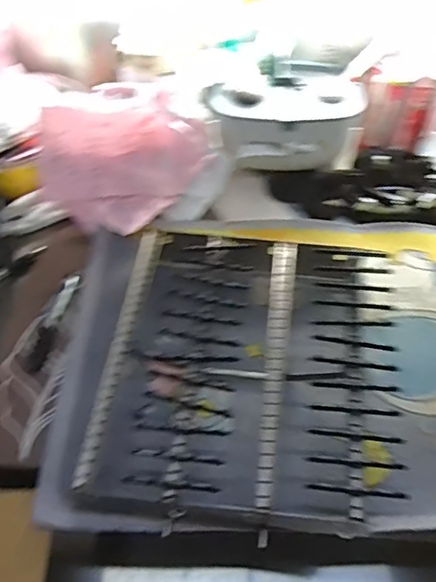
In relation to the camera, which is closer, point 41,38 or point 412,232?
point 412,232

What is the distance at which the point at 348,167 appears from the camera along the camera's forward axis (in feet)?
2.786

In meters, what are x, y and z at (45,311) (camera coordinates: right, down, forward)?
(-0.201, 0.024, 0.628)

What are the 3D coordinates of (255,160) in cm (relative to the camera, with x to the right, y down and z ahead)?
(5.3, -18.3, 74.8)

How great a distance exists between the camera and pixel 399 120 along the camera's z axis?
802 mm

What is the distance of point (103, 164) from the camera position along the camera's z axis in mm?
700

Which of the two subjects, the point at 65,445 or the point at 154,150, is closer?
the point at 65,445

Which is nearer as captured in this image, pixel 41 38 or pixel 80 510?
pixel 80 510

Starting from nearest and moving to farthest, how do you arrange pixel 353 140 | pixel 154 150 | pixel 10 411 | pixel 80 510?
pixel 80 510 < pixel 10 411 < pixel 154 150 < pixel 353 140

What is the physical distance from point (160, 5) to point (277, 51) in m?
0.182

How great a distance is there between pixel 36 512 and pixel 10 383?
14.2cm

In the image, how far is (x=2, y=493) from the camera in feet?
1.723

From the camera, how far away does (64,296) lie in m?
0.637

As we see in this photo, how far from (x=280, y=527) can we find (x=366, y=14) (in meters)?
0.701

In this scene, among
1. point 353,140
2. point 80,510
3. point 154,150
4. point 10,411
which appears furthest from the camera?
point 353,140

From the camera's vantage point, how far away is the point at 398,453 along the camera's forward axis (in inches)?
20.56

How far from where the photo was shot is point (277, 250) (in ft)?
2.017

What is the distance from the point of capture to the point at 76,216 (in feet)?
2.314

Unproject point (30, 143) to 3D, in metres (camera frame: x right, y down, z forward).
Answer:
(-0.265, -0.209, 0.757)

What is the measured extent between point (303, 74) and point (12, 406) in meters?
0.592

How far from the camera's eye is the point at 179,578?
1.958 feet

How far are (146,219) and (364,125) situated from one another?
1.190ft

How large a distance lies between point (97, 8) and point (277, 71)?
1.107 feet
